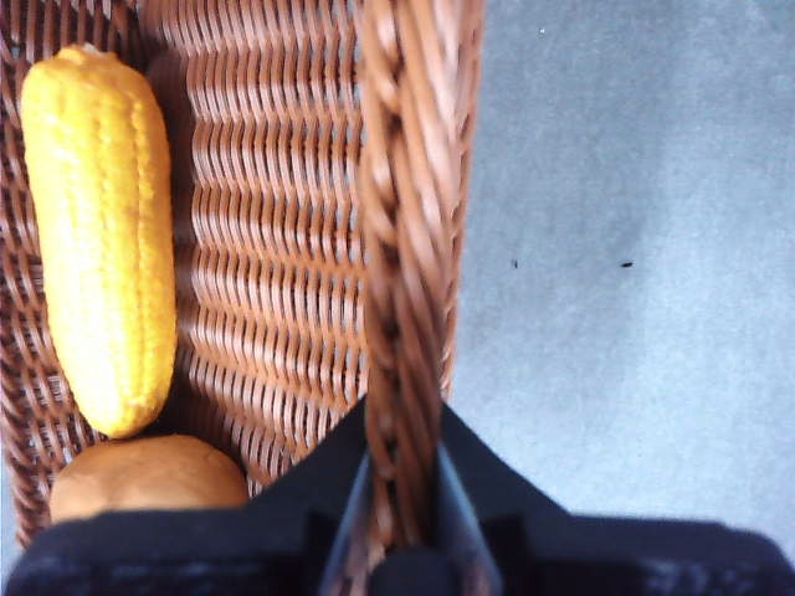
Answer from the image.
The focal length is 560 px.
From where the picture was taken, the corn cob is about 18.5 cm away.
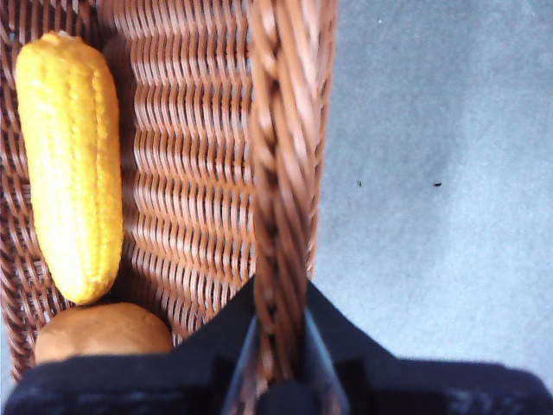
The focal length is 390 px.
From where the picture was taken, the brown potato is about 19.3 cm away.
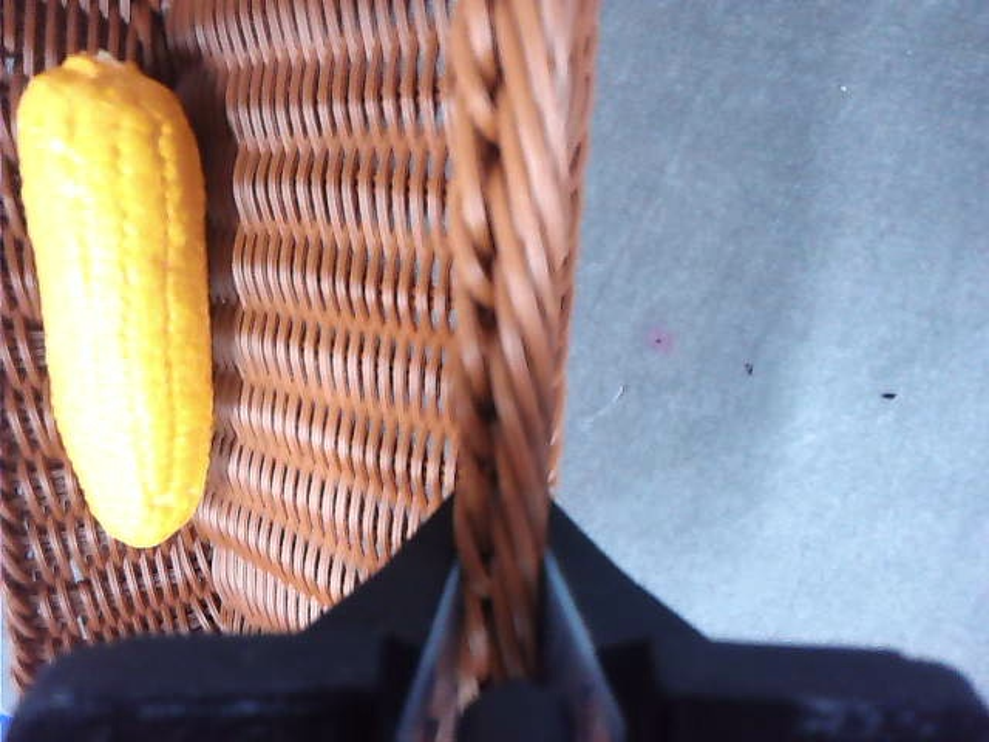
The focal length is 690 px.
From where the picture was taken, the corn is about 18.5 cm away.
